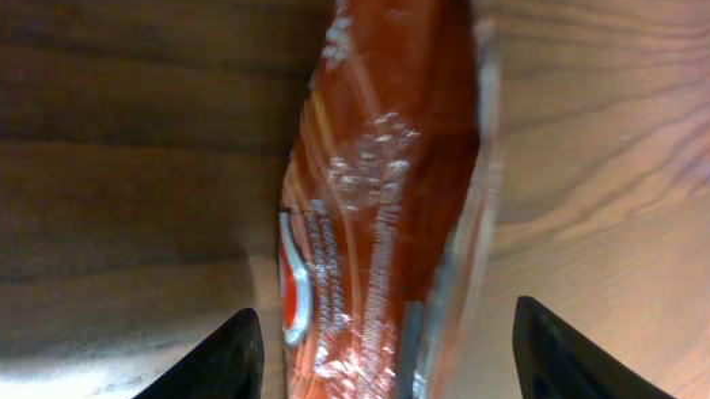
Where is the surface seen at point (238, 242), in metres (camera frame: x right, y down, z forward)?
(-0.027, 0.010, 0.104)

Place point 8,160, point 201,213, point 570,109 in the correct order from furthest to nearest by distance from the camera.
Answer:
point 570,109 → point 201,213 → point 8,160

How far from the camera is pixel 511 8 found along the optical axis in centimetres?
12.6

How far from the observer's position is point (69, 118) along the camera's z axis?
3.05 inches

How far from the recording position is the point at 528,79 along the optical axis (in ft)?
0.465

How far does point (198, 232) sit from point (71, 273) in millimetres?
24

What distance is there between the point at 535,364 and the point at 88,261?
88mm

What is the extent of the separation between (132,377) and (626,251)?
24.2 centimetres

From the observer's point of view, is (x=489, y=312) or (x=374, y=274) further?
(x=489, y=312)

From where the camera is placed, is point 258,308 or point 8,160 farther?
point 258,308

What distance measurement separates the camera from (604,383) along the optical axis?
6.1cm

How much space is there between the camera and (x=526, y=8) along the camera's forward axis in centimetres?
13.0

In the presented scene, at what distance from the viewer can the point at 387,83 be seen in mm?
77

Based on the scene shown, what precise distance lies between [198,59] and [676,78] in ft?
0.729

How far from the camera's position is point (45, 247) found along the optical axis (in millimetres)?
83

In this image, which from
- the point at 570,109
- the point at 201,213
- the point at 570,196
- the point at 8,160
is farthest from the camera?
the point at 570,196

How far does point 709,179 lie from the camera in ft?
0.915

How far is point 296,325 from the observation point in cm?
10.2

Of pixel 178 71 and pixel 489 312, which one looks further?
pixel 489 312

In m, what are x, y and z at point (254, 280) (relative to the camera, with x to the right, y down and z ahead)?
(-0.024, 0.020, 0.110)

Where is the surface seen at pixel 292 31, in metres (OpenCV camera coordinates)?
(-0.013, -0.036, 0.093)

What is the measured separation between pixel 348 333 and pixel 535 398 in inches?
1.51
